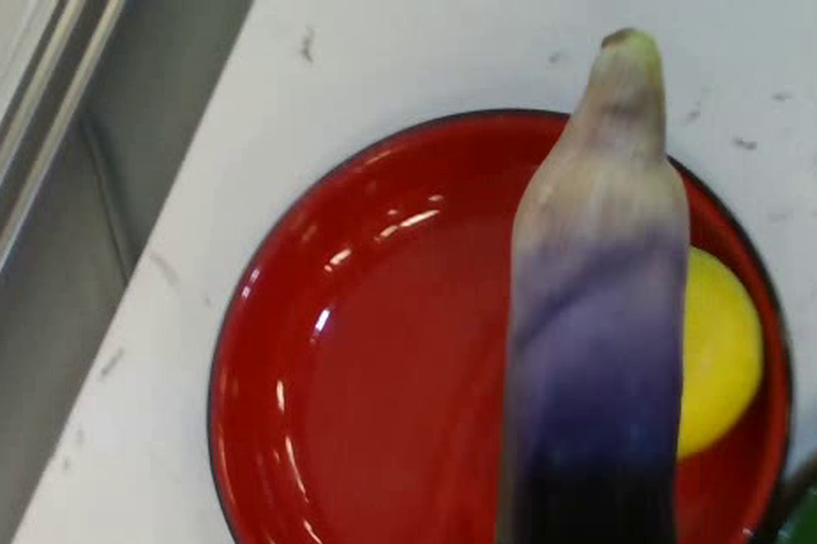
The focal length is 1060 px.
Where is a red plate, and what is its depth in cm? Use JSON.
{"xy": [357, 380], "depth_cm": 49.5}
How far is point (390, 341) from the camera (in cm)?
49.4
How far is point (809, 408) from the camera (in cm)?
43.6
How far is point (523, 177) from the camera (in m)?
0.478
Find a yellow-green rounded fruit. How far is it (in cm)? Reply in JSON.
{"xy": [720, 318], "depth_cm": 38.8}
